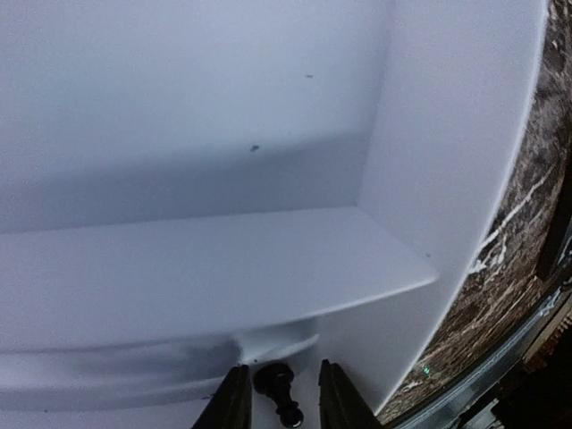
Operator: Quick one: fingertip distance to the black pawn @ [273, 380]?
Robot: 0.7 cm
